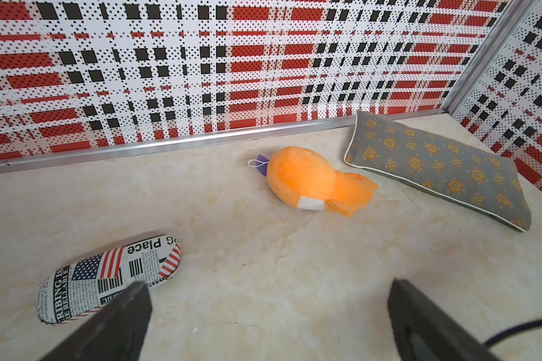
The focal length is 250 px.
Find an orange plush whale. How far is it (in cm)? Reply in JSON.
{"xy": [310, 186], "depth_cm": 41.2}
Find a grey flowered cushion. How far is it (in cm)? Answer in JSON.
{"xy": [441, 166], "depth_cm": 52.5}
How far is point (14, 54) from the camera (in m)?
0.380
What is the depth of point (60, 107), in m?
0.457
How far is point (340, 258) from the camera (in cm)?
41.6
